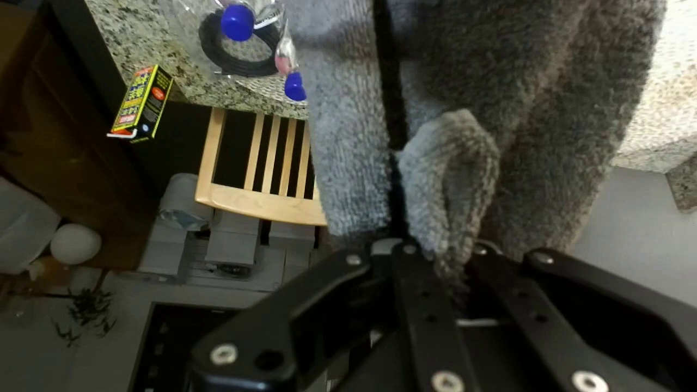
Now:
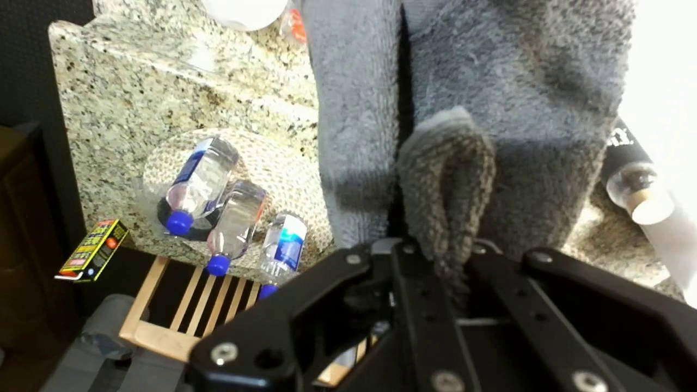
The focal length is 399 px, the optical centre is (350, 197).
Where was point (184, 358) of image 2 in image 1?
[266, 216]
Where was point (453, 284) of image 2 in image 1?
on the gripper
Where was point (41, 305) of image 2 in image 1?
[115, 190]
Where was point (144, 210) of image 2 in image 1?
[184, 46]
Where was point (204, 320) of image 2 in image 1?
[277, 176]
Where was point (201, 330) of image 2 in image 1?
[276, 187]
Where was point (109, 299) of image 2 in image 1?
[175, 178]
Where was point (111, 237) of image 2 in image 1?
[155, 87]
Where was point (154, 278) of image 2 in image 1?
[214, 139]
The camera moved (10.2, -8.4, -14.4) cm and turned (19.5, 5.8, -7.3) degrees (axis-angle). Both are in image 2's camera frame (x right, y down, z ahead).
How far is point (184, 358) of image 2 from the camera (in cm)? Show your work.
Same point in image 1: (266, 216)
Lens distortion: small
Corrected for the turn = (266, 216) rotated by (-19.5, -5.8, 7.3) degrees = (203, 347)
Shift in x = 203 - 184 = 19 px
Pixels from centre = 203 - 350 = -147 px
Depth = (focal length * move right - pixels from centre * move ahead) / shift = (399 * 10.2 - (-147) * (-14.4)) / 19 = (4069.8 - 2116.8) / 19 = 1953 / 19 = 102.8 cm
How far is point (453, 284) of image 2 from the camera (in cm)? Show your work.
Same point in image 1: it moves with the camera, so can't triangulate
Depth by eye ≈ 12.7 cm
